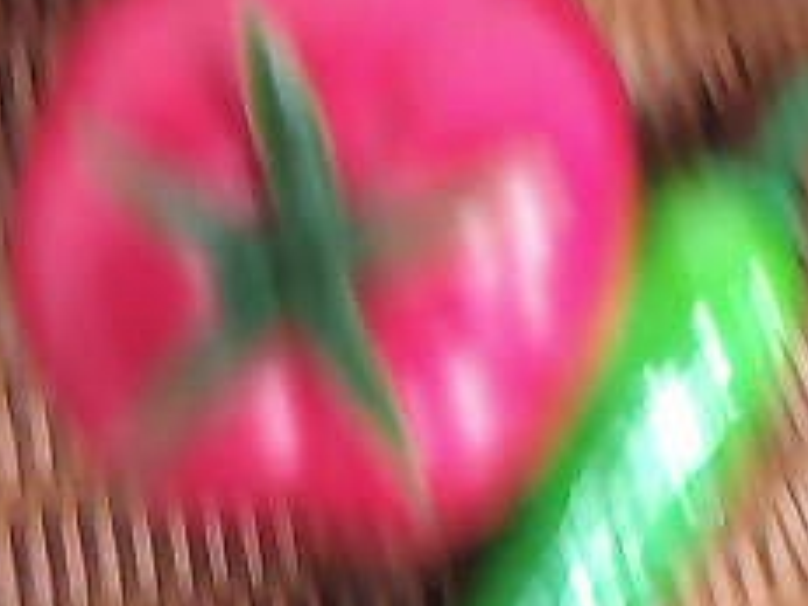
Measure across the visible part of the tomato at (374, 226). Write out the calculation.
Real span ≈ 7.5 cm
Endpoints: (33, 137), (622, 291)
Apparent span = √((622 - 33)² + (291 - 137)²) = 609 px
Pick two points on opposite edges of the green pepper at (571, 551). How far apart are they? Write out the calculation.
Real span ≈ 2.6 cm
Endpoints: (514, 525), (675, 600)
Apparent span = √((675 - 514)² + (600 - 525)²) = 178 px
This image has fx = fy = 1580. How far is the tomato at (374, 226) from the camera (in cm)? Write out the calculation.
Depth = focal length · real span / apparent span = 1580 · 7.5 / 609 = 19.5 cm
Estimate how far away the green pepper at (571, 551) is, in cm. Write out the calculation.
Depth = focal length · real span / apparent span = 1580 · 2.6 / 178 = 23.1 cm
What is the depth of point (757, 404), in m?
0.228
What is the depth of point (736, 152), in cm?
24.3
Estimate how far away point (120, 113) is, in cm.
18.8
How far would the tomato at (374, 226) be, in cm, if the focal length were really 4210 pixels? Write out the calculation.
Depth = focal length · real span / apparent span = 4210 · 7.5 / 609 = 51.8 cm
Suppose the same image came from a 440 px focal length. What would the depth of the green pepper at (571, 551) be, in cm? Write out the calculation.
Depth = focal length · real span / apparent span = 440 · 2.6 / 178 = 6.4 cm
